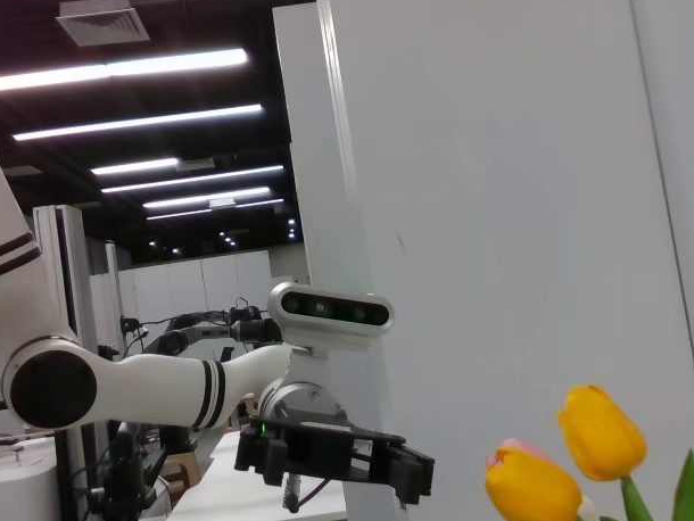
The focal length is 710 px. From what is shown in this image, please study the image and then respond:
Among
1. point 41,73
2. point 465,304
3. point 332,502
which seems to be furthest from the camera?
point 41,73

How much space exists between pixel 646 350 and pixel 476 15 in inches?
18.42

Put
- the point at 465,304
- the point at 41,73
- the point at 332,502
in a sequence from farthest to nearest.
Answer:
the point at 41,73 > the point at 332,502 > the point at 465,304

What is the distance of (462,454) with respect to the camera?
85.8cm

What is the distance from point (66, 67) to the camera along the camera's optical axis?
5333 mm

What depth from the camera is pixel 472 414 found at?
0.864 metres

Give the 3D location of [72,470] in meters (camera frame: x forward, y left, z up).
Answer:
(2.415, 0.943, -0.722)

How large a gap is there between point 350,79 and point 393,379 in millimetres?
369

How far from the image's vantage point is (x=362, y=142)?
0.863m

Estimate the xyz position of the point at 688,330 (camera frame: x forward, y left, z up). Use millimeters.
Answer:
(910, -428, -88)

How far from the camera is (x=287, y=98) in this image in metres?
1.464

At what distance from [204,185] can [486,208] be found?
6.870m

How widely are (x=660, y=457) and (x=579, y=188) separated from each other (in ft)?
1.143

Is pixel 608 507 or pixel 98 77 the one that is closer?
pixel 608 507

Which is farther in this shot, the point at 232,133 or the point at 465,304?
the point at 232,133

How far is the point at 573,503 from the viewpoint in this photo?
316 mm

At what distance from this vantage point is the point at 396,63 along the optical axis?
34.38 inches

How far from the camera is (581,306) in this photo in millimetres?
891

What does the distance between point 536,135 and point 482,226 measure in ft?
0.436

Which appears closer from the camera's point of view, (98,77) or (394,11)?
(394,11)

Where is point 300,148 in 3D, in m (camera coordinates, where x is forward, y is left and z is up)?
(1.455, 0.095, 0.232)

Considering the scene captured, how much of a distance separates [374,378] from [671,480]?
0.387 metres

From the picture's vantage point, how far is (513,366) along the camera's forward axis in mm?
874
